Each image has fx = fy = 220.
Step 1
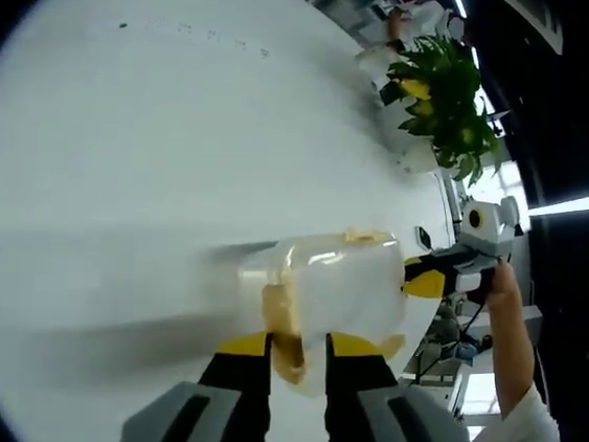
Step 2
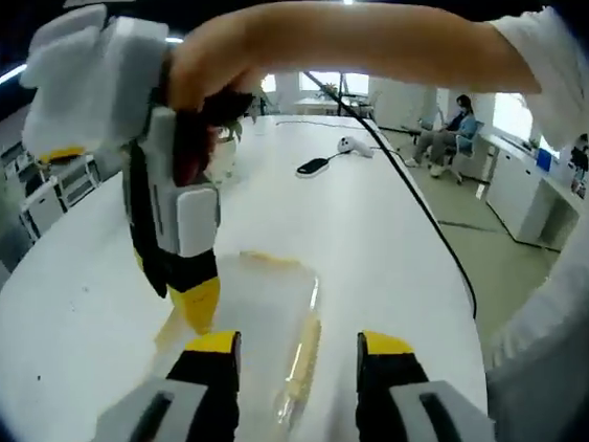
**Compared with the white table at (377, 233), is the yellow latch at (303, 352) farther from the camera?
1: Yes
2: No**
2

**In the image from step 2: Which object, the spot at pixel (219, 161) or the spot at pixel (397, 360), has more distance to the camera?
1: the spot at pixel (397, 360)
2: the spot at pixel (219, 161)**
2

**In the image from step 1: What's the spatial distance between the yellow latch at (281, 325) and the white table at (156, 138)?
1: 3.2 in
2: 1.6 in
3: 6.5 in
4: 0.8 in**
3

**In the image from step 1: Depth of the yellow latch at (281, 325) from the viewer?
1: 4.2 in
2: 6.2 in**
1

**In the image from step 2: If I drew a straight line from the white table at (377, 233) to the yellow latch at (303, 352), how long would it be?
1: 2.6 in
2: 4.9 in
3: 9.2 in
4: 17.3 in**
3

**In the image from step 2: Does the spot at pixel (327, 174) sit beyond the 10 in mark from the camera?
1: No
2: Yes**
2

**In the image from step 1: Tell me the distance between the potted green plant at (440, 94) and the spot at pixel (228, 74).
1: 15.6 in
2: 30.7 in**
1

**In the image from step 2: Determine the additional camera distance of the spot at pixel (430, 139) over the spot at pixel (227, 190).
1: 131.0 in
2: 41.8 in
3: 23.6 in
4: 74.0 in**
4

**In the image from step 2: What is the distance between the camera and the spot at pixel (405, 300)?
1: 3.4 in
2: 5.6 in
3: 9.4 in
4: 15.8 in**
3

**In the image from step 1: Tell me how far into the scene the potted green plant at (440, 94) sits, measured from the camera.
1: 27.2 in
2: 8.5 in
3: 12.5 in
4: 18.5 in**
3

